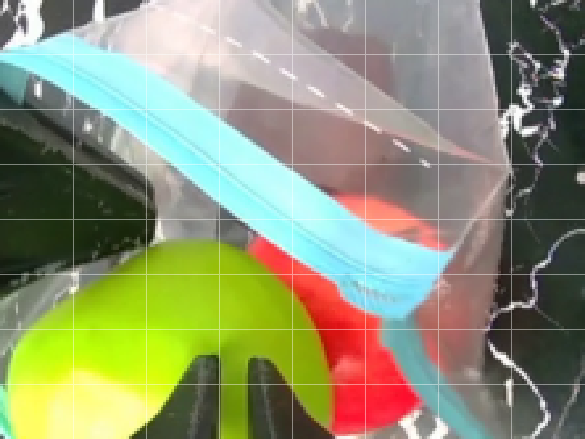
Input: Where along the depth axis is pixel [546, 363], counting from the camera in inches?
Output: 11.3 inches
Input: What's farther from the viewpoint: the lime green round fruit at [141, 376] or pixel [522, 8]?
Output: pixel [522, 8]
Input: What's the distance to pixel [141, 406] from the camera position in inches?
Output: 5.8 inches
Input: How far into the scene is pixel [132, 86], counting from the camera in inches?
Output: 5.0 inches
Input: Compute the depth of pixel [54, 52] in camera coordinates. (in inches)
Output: 5.0 inches
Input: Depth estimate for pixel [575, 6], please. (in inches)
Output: 11.8 inches
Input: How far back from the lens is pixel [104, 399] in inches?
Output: 5.9 inches
